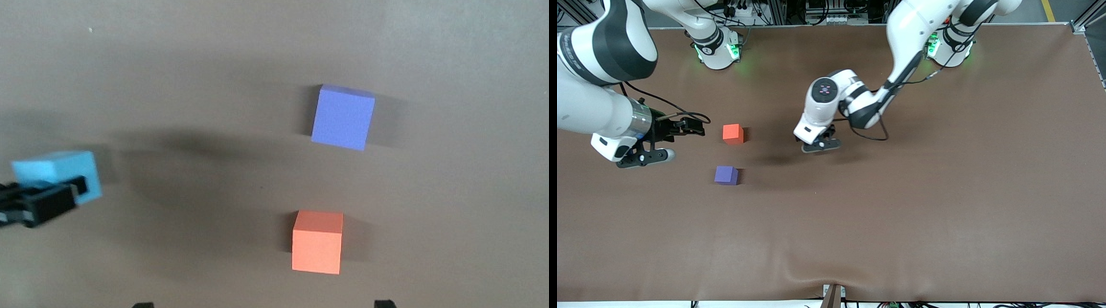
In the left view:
[request] Determine the axial distance between the fingertips and the block at <56, 171>. Answer in a sentence.
[reply] Only counting the approach direction, the block at <56, 171> is forward of the fingertip plane by 10.8 in.
[request] Does the block at <56, 171> appear on the left or right relative to the tool tip? Answer in a sentence.
[reply] Aligning the TCP with the block at <56, 171> requires a shift to the left.
[request] Does the robot need to move its hand up or down, as its camera sees things, to point at the block at <56, 171>? Answer in a sentence.
[reply] In image space, the end effector points at the block at <56, 171> after moving up.
